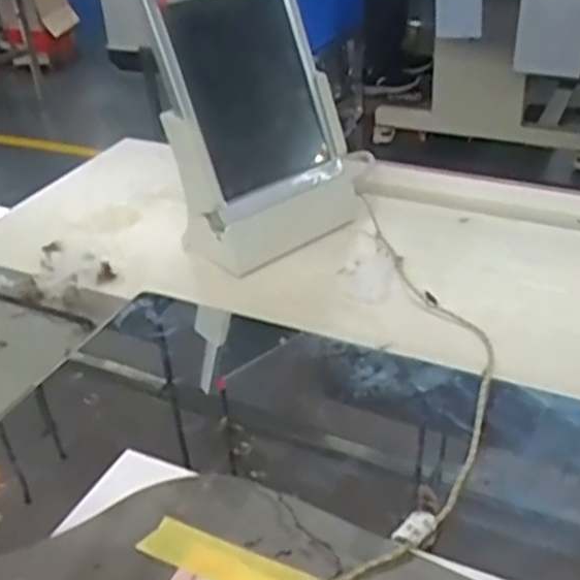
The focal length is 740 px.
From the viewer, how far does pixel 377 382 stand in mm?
507

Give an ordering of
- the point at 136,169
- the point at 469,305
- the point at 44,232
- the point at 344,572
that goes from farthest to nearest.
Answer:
1. the point at 136,169
2. the point at 44,232
3. the point at 469,305
4. the point at 344,572

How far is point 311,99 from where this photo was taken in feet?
2.257

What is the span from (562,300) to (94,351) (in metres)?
0.377

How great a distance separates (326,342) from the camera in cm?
54.2

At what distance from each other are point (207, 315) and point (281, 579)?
0.253m

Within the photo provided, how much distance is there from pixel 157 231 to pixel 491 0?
6.819 feet

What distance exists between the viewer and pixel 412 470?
444 millimetres

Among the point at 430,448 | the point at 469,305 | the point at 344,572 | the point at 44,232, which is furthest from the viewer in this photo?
the point at 44,232

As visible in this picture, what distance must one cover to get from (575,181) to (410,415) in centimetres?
247.3

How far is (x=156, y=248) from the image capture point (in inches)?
27.82

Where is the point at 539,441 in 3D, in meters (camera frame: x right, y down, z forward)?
(0.154, 0.094, 0.451)

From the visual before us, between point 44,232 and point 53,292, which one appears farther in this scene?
point 44,232

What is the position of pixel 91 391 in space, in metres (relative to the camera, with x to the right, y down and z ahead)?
(-0.138, 0.071, 0.518)

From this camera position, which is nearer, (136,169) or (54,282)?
(54,282)

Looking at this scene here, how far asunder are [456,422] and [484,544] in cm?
8.9

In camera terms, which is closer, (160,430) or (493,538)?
(493,538)

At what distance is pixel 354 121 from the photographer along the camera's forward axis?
2.901 metres

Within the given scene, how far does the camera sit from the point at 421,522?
40.0 centimetres

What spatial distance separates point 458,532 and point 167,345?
0.836 feet

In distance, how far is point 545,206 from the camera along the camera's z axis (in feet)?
2.344

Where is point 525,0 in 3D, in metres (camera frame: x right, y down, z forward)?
(0.760, -0.934, 2.347)

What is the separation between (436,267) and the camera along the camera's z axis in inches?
25.04
